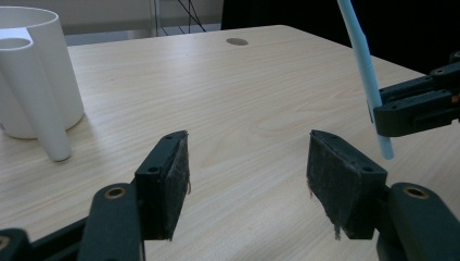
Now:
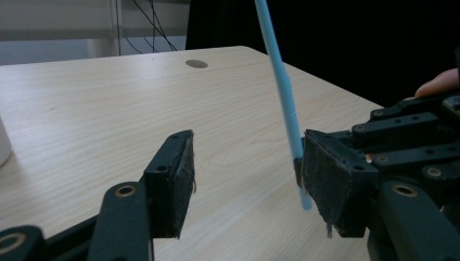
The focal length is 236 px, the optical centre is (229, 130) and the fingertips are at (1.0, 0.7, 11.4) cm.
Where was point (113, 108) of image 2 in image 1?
[163, 79]
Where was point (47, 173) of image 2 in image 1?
[113, 130]
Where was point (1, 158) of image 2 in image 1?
[77, 116]
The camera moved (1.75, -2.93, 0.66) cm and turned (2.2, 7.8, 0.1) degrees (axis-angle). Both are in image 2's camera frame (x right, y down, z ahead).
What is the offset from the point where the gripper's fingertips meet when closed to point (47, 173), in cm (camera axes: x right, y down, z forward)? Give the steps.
Match in image 1: (113, 130)
Lens distortion: small
Corrected for the turn = (113, 130) rotated by (-2.2, -7.8, -0.1) degrees = (70, 140)
Disparity in y = 140 - 173 = -33 px
Pixels from centre = 140 - 130 = 10 px
Depth = (focal length × move down - pixels from centre × move ahead) / disparity = (236 × (-2.93) - 10 × 0.66) / (-33) = (-691.48 - 6.6) / (-33) = -698.08 / (-33) = 21.2 cm
Right of the camera ≈ -16.6 cm
Down from the camera ≈ 3.9 cm
From the fingertips = (right, down, depth) - fingertips = (-16.6, 3.9, 21.2) - (1.0, 0.7, 11.4) = (-17.6, 3.2, 9.8) cm
If I closed now, would that point be between the fingertips? no
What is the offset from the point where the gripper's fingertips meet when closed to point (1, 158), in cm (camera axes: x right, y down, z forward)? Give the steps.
Match in image 1: (77, 116)
Lens distortion: small
Corrected for the turn = (77, 116) rotated by (-2.2, -7.8, -0.1) degrees = (27, 124)
Disparity in y = 124 - 158 = -34 px
Pixels from centre = 124 - 130 = -6 px
Depth = (focal length × move down - pixels from centre × move ahead) / disparity = (236 × (-2.93) - (-6) × 0.66) / (-34) = (-691.48 - (-3.96)) / (-34) = -687.52 / (-34) = 20.2 cm
Right of the camera ≈ -19.7 cm
Down from the camera ≈ 2.4 cm
From the fingertips = (right, down, depth) - fingertips = (-19.7, 2.4, 20.2) - (1.0, 0.7, 11.4) = (-20.7, 1.7, 8.8) cm
If I closed now, would that point be between the fingertips? no
